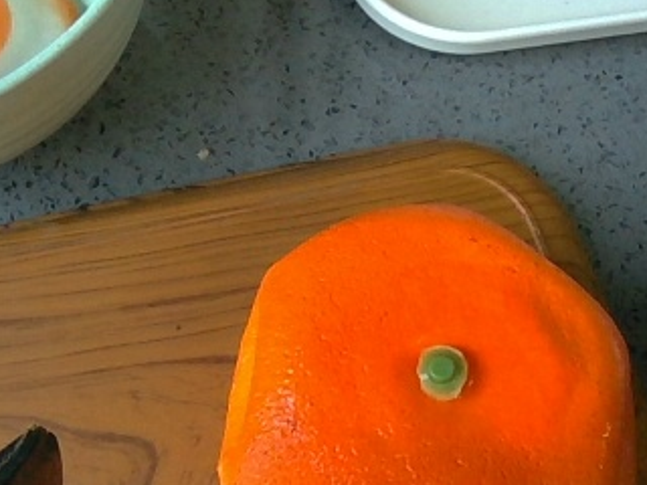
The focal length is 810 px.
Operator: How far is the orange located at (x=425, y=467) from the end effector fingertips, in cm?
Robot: 1.5
